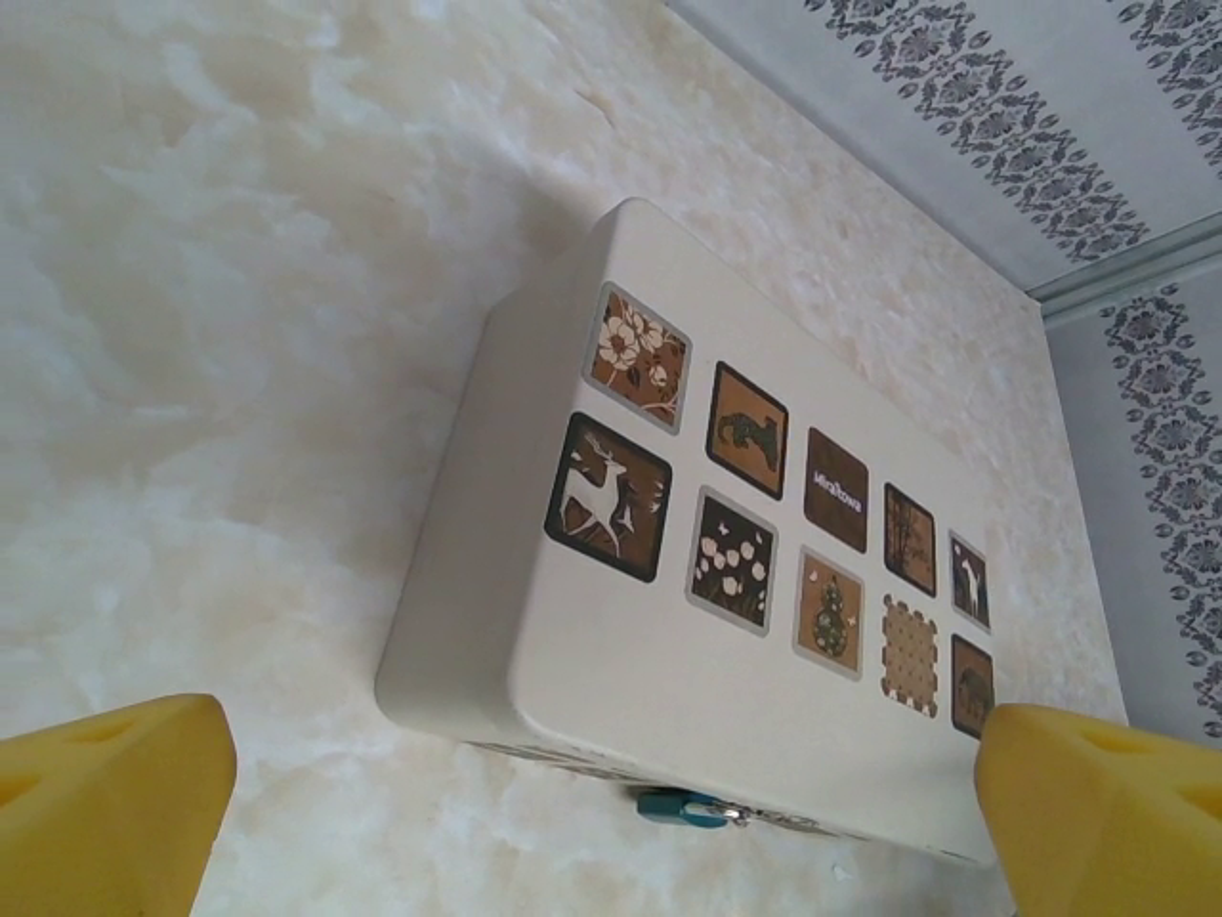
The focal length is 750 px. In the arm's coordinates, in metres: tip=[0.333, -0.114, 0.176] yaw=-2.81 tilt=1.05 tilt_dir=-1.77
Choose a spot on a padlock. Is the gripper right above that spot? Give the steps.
Padlock: pixel (682, 809)
Spot straight below the gripper: (220, 752)
Offset right in the picture ≈ 0.147 m
Offset up in the picture ≈ -0.016 m
Picture right, in the arm's axes = (cos(yaw), sin(yaw)) = (cos(-2.81), sin(-2.81)) = (-0.946, -0.326)
Picture up, in the arm's axes = (-sin(yaw), cos(yaw)) = (0.326, -0.946)
Move = offset right * picture right + offset up * picture up = 0.147 * (-0.946, -0.326) + (-0.016) * (0.326, -0.946) = (-0.144, -0.033) m
Goal = tip + move = (0.333, -0.114) + (-0.144, -0.033) = (0.189, -0.147) m
Distance to move = sqrt((-0.144)^2 + (-0.033)^2) = 0.148 m
Lined up (within 0.02 m)? 0.148 >= 0.02, so no
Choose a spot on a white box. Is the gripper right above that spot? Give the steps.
White box: pixel (573, 648)
Spot straight below the gripper: (220, 752)
Offset right in the picture ≈ 0.057 m
Offset up in the picture ≈ 0.026 m
Picture right, in the arm's axes = (cos(yaw), sin(yaw)) = (cos(-2.81), sin(-2.81)) = (-0.946, -0.326)
Picture up, in the arm's axes = (-sin(yaw), cos(yaw)) = (0.326, -0.946)
Move = offset right * picture right + offset up * picture up = 0.057 * (-0.946, -0.326) + 0.026 * (0.326, -0.946) = (-0.045, -0.043) m
Goal = tip + move = (0.333, -0.114) + (-0.045, -0.043) = (0.288, -0.157) m
Distance to move = sqrt((-0.045)^2 + (-0.043)^2) = 0.062 m
Lined up (within 0.02 m)? 0.062 >= 0.02, so no
